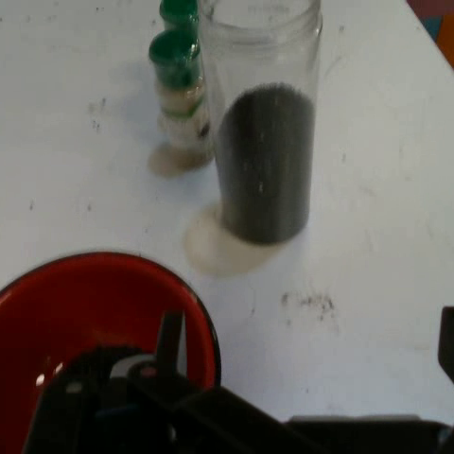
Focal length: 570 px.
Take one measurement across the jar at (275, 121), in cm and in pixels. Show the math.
Real size: about 5.9 cm
Endpoints: (211, 121), (314, 121)
Apparent size = 314 - 211 = 103 px
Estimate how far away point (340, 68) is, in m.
0.509
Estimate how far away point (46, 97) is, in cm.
53.8
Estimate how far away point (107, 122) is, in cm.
51.0
